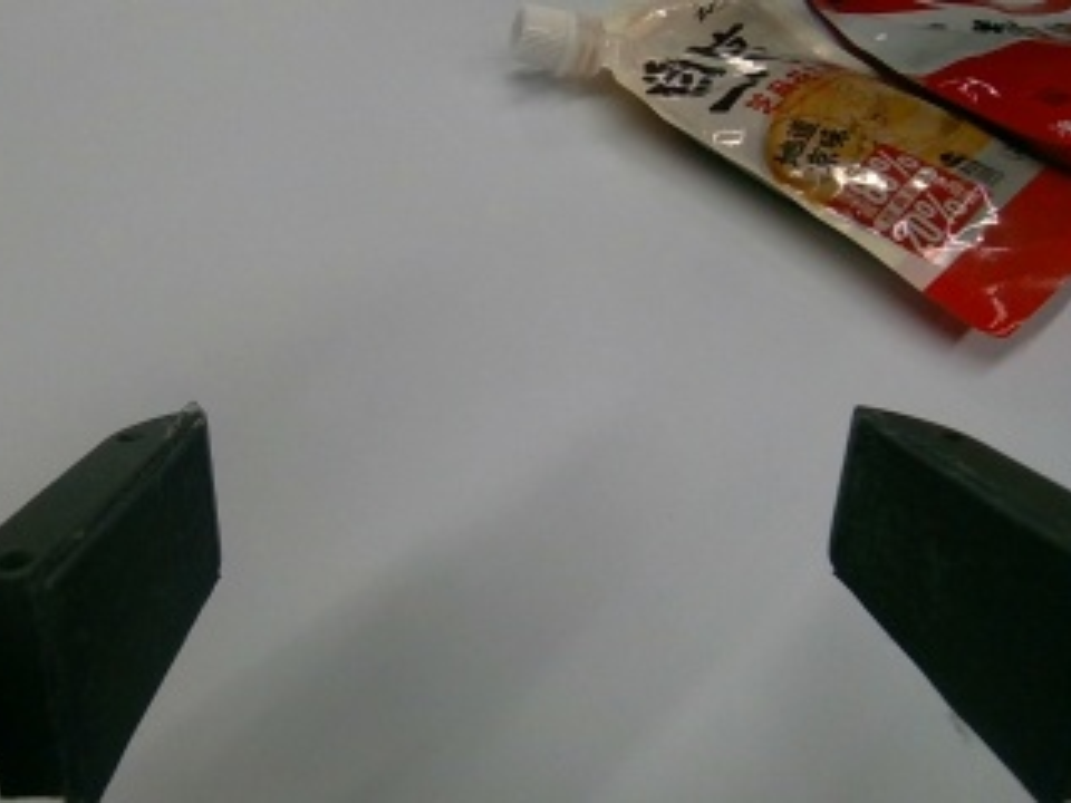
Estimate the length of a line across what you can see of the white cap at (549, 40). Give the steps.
Physical span ≈ 2.7 cm
Edges: (512, 34), (598, 48)
Span in pixels = √((598 - 512)² + (48 - 34)²) = 87 px
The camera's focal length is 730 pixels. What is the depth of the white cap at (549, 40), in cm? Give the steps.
Distance = focal length · physical span / span in pixels = 730 · 2.7 / 87 = 22.7 cm
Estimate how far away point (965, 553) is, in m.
0.07
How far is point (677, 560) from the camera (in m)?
0.15
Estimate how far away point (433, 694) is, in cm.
13.1
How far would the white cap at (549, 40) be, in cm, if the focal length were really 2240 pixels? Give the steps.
Distance = focal length · physical span / span in pixels = 2240 · 2.7 / 87 = 69.5 cm
